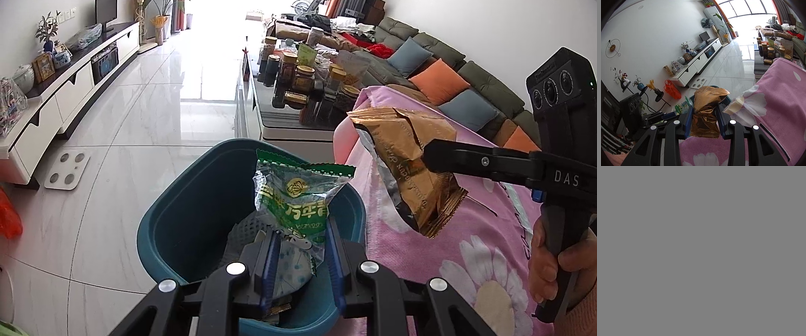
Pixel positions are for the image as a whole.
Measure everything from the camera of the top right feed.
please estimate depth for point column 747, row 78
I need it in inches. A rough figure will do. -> About 44 in
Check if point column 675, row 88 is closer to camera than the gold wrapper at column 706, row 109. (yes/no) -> No
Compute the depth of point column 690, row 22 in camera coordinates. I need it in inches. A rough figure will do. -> About 69 in
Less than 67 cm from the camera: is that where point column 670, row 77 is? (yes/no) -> No
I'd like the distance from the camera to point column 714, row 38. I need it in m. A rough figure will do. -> About 2.27 m
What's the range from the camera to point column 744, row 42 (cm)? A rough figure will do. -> About 206 cm
